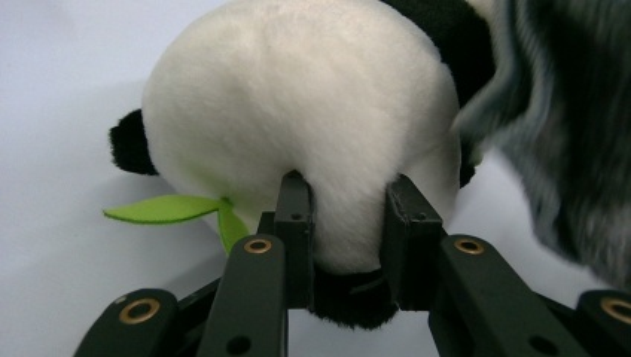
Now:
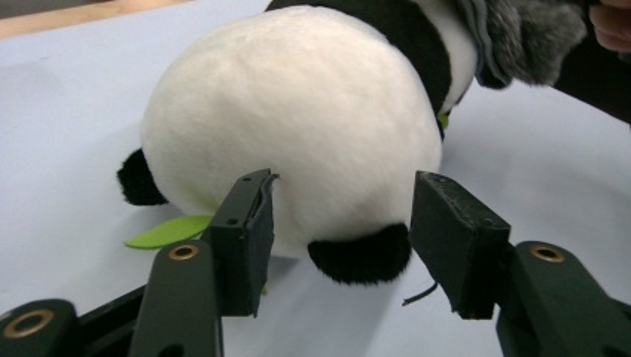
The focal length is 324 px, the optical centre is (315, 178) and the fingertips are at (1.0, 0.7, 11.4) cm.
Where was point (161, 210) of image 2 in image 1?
[149, 181]
